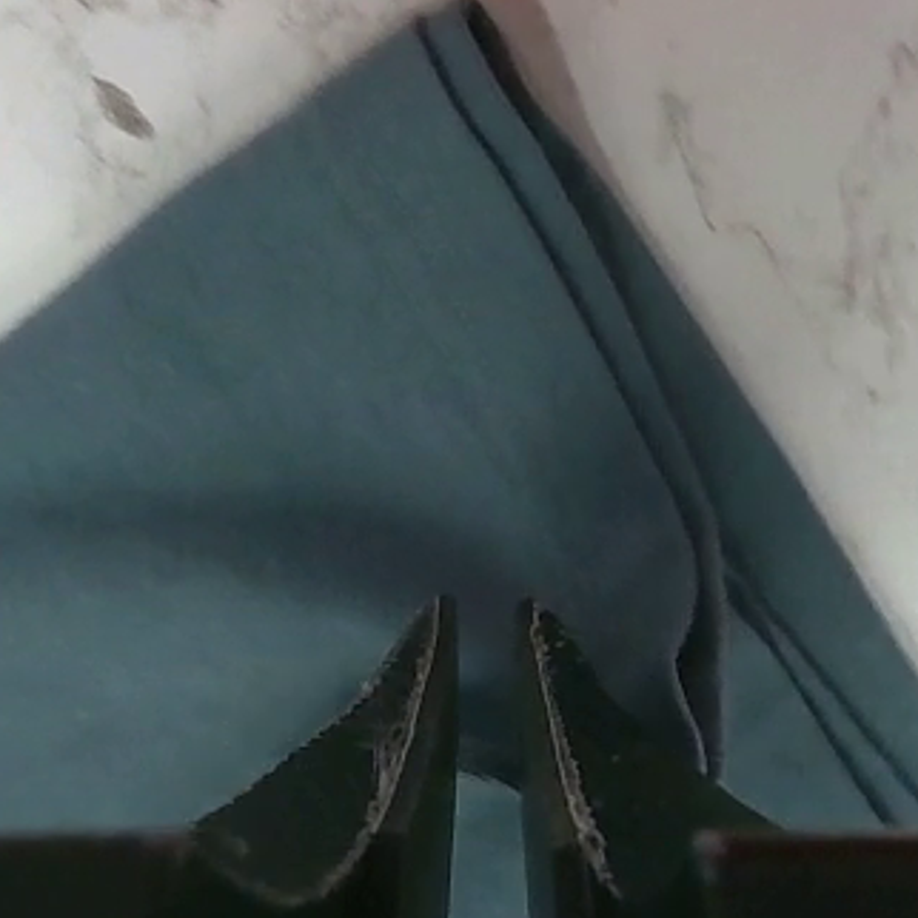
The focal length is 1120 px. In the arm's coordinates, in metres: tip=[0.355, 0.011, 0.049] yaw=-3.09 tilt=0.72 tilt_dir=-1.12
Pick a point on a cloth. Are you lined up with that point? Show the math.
Cloth: pixel (386, 369)
Going straight down, the gripper lands at: (548, 572)
Error right in the image ≈ -0.026 m
Error up in the image ≈ 0.031 m
Image right, in the arm's axes = (cos(yaw), sin(yaw)) = (cos(-3.09), sin(-3.09)) = (-0.999, -0.052)
Image up, in the arm's axes = (-sin(yaw), cos(yaw)) = (0.052, -0.999)
Move = error right × image right + error up × image up = -0.026 × (-0.999, -0.052) + 0.031 × (0.052, -0.999) = (0.028, -0.030) m
Goal = tip + move = (0.355, 0.011) + (0.028, -0.030) = (0.383, -0.019) m
Distance to move = √(0.028² + (-0.030)²) = 0.041 m
Lined up (within 0.02 m)? 0.041 ≥ 0.02, so no
